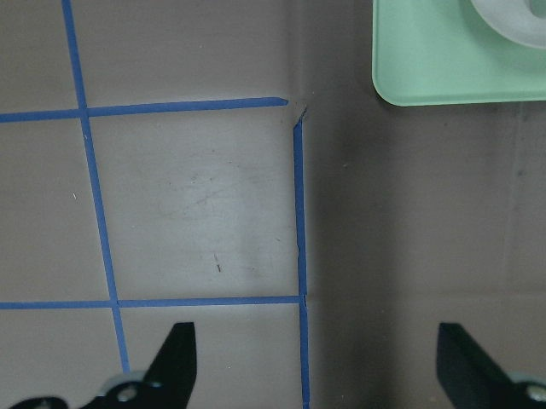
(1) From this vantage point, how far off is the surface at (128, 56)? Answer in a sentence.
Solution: Relative to the camera, the surface at (128, 56) sits at a depth of 0.430 metres.
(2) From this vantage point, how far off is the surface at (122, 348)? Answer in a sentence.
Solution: Relative to the camera, the surface at (122, 348) sits at a depth of 0.531 metres.
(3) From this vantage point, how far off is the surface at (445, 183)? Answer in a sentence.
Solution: Relative to the camera, the surface at (445, 183) sits at a depth of 0.453 metres.
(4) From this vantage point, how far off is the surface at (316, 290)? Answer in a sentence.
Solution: Relative to the camera, the surface at (316, 290) sits at a depth of 0.495 metres.
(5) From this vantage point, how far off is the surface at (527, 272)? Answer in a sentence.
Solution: Relative to the camera, the surface at (527, 272) sits at a depth of 0.477 metres.
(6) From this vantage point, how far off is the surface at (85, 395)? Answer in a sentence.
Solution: Relative to the camera, the surface at (85, 395) sits at a depth of 0.554 metres.
